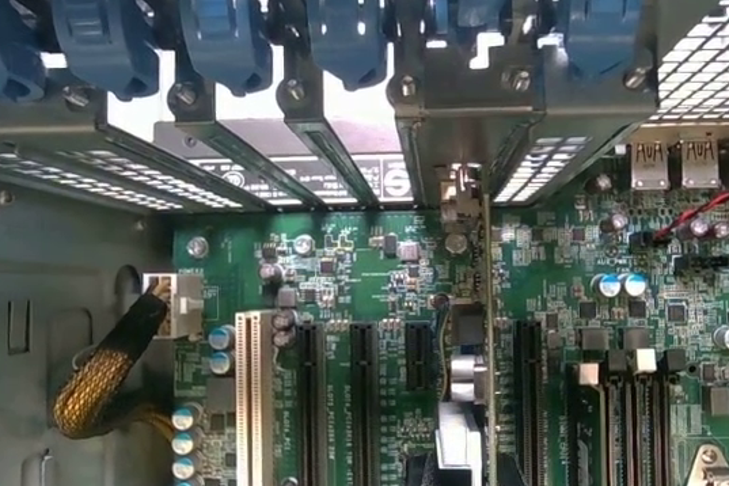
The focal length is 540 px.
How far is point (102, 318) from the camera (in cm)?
17.8
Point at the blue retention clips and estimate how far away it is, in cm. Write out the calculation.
Pixel: (345, 19)
Edge pixels: (308, 27), (382, 18)
Span in pixels = sqrt((382 - 308)^2 + (27 - 18)^2) = 75 px
True span: about 1.2 cm
Distance = focal length * true span / span in pixels = 540 * 1.2 / 75 = 8.6 cm
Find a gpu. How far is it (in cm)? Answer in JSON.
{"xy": [473, 372], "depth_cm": 14.3}
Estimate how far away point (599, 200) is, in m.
0.205
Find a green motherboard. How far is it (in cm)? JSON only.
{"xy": [637, 331], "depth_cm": 19.9}
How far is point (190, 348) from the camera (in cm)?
20.7
